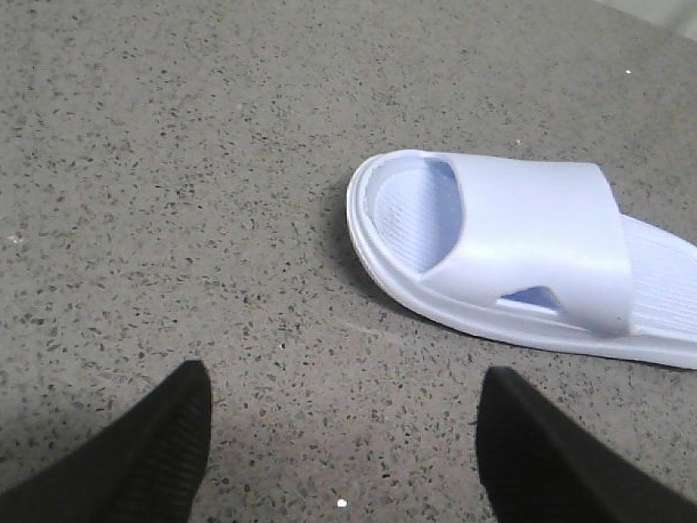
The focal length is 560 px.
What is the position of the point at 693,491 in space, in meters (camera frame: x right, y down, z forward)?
(0.163, 0.108, 0.270)

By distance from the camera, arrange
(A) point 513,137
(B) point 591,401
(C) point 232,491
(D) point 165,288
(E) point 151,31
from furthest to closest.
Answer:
(A) point 513,137 → (E) point 151,31 → (B) point 591,401 → (D) point 165,288 → (C) point 232,491

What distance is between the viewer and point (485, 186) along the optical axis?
0.259 m

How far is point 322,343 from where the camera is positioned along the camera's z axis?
238 mm

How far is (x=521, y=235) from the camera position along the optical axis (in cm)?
24.7

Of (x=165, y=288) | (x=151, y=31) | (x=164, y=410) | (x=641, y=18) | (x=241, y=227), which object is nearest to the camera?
(x=164, y=410)

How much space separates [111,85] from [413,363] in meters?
0.193

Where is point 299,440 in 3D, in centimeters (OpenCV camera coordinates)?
(-1.8, 6.7, 21.4)

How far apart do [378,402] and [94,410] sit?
106 mm

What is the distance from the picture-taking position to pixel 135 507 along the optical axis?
0.075 meters

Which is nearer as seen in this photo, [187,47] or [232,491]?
[232,491]

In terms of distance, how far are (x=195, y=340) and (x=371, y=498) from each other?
0.089m

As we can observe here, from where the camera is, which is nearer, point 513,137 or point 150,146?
point 150,146

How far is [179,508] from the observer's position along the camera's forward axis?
0.096 m

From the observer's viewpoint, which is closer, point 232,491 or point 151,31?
point 232,491

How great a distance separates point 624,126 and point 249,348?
355 millimetres

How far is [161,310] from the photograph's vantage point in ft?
0.721

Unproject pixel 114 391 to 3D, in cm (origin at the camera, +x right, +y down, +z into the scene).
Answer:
(-8.1, 4.5, 19.9)

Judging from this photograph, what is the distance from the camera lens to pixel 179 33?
0.304 meters

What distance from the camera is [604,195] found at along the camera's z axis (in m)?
0.265

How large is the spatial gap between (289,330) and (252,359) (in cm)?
2.0

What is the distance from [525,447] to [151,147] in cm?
22.0

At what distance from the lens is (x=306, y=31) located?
1.139 ft
